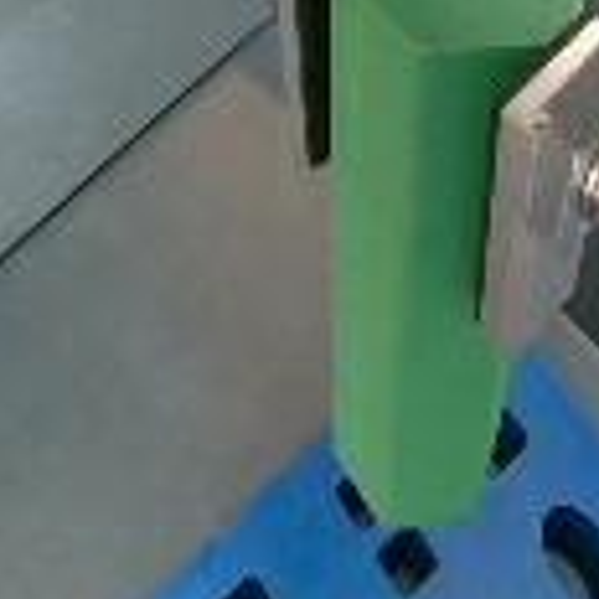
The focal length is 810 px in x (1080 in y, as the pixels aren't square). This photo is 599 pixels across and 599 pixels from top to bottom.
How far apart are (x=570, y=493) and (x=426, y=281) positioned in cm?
29.3

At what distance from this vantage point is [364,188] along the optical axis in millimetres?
135

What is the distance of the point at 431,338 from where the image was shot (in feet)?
0.465

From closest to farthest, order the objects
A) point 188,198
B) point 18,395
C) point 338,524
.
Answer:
1. point 338,524
2. point 18,395
3. point 188,198

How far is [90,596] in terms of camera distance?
0.437 meters

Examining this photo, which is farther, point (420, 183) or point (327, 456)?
point (327, 456)

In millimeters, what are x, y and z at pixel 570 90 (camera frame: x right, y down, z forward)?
(36, -21, 106)

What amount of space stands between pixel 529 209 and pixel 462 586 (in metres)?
0.292

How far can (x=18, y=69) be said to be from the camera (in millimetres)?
522

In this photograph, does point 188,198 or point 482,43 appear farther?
point 188,198

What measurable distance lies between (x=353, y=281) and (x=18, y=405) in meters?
0.379

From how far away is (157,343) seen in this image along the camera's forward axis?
1.629 feet

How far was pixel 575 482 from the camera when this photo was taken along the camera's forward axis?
394 millimetres

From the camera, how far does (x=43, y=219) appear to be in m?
0.532

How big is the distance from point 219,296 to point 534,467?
21.0cm

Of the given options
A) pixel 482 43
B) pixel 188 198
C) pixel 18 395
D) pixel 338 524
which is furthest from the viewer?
pixel 188 198

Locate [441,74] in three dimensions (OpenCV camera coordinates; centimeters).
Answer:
(2.0, -2.3, 11.2)

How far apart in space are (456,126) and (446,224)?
14 mm

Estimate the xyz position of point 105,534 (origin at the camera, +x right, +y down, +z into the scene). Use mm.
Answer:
(-105, 97, 450)

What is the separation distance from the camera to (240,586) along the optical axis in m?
0.388

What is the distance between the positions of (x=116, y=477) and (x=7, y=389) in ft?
0.263

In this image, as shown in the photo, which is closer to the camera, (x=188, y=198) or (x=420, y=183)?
(x=420, y=183)

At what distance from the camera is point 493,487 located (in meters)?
0.395
